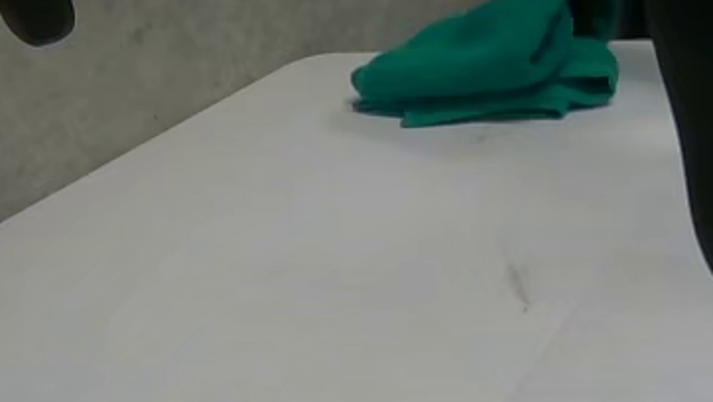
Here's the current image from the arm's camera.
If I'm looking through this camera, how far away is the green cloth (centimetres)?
59.3
